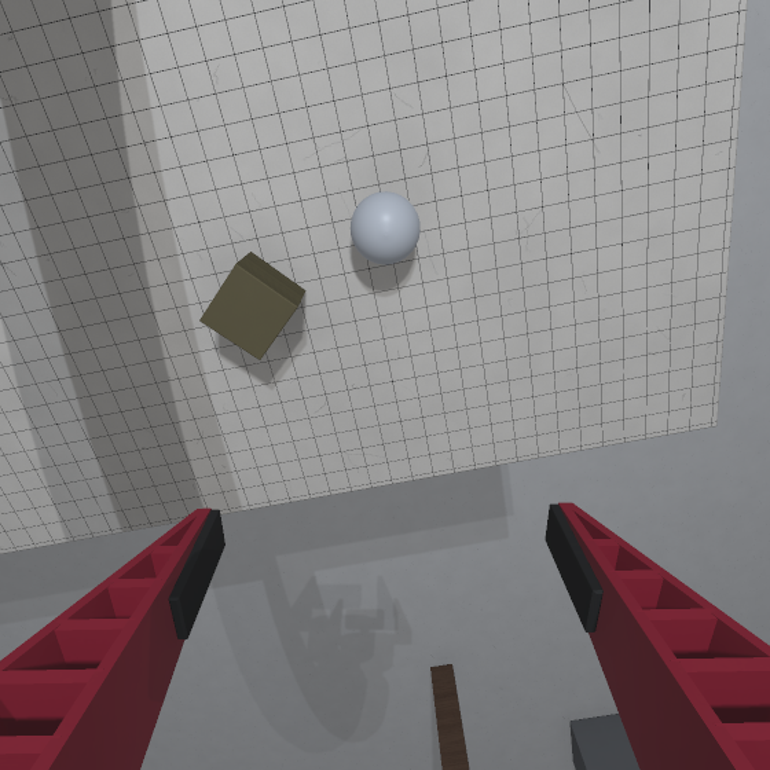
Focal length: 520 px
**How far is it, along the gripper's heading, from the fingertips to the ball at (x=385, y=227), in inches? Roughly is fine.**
8 in

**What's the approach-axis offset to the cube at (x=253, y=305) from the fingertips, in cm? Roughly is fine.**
20 cm

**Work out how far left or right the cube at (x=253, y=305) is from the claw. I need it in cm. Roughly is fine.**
Left 8 cm

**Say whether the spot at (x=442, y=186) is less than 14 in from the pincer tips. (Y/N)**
Y

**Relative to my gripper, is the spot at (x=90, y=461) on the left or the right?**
Left

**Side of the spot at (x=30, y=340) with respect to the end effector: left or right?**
Left

